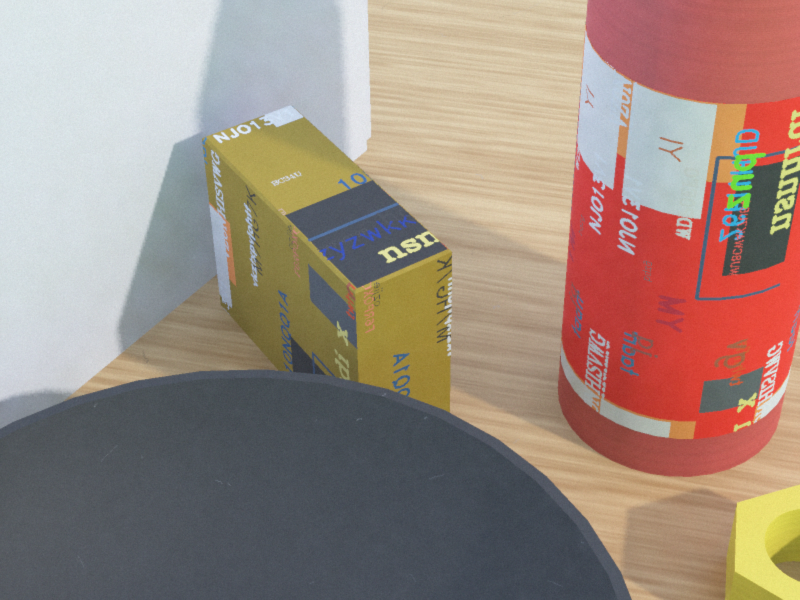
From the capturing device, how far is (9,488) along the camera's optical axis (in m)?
0.384

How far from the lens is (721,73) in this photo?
1.129ft

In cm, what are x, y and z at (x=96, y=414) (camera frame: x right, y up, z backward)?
(-7.6, -2.9, -39.2)

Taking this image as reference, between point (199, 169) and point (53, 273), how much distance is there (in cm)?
6.1

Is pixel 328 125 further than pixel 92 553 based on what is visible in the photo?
Yes

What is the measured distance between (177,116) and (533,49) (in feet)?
0.623

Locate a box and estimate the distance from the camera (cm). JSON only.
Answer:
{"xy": [326, 261], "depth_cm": 40.0}

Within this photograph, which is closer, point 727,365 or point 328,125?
point 727,365

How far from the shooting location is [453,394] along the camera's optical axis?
45.4 cm

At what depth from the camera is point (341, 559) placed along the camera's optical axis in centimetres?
39.3

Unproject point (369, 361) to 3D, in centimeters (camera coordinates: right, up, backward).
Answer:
(-0.8, -1.6, -40.9)

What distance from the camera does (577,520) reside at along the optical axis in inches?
14.17

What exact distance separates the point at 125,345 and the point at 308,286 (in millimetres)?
80

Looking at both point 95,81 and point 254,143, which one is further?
point 254,143

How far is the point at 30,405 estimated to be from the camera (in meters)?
0.442

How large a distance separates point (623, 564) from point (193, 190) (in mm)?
168

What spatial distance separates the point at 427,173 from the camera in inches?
21.07

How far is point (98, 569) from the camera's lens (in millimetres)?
390
